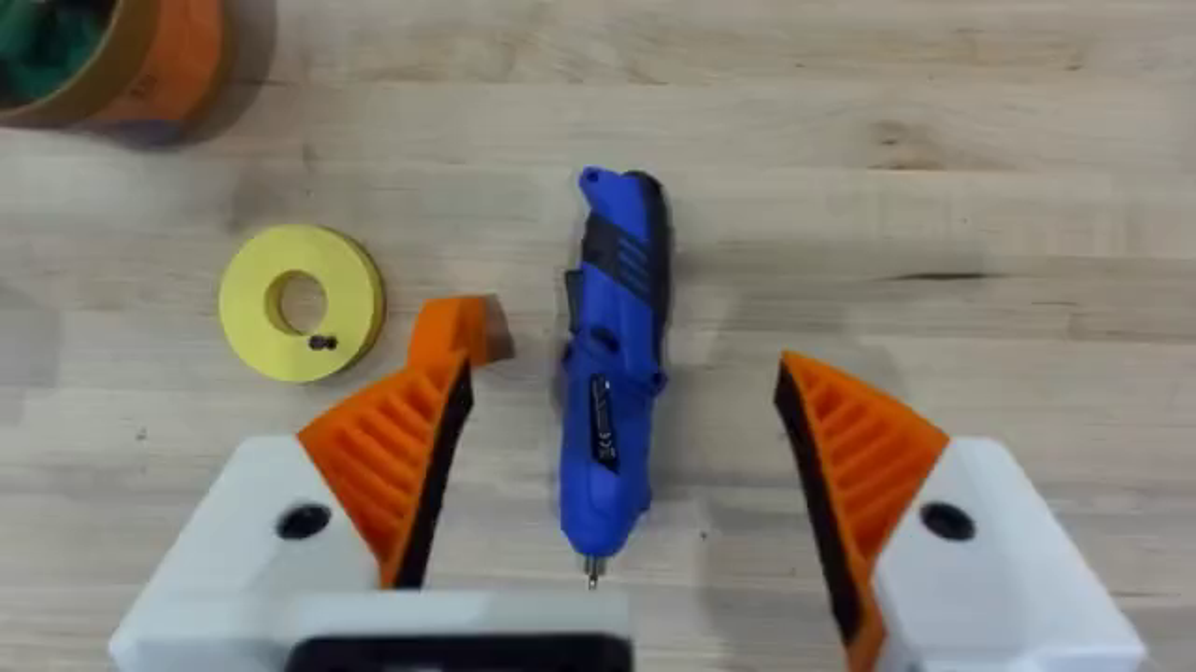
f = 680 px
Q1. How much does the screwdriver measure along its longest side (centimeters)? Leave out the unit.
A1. 21.7

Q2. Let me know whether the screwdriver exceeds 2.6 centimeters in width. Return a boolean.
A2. True

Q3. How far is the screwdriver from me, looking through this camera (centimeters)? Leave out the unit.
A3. 34.6

